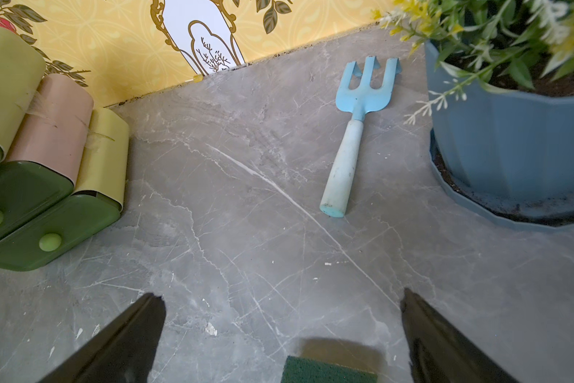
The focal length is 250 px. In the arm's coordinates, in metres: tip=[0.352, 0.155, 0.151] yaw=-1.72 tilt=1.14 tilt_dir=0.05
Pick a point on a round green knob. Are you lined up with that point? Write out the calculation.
Round green knob: at (50, 242)
Spot straight below the gripper: (344, 337)
Error right in the image: about -0.398 m
Error up in the image: about 0.110 m
Image right, in the arm's axes = (cos(yaw), sin(yaw)) = (cos(-1.72), sin(-1.72)) = (-0.149, -0.989)
Image up, in the arm's axes = (-sin(yaw), cos(yaw)) = (0.989, -0.149)
Move = error right * image right + error up * image up = -0.398 * (-0.149, -0.989) + 0.110 * (0.989, -0.149) = (0.168, 0.377) m
Target = tip + move = (0.352, 0.155) + (0.168, 0.377) = (0.520, 0.532) m
Length of the move = sqrt(0.168^2 + 0.377^2) = 0.413 m
Lined up (within 0.02 m)? 0.413 >= 0.02, so no
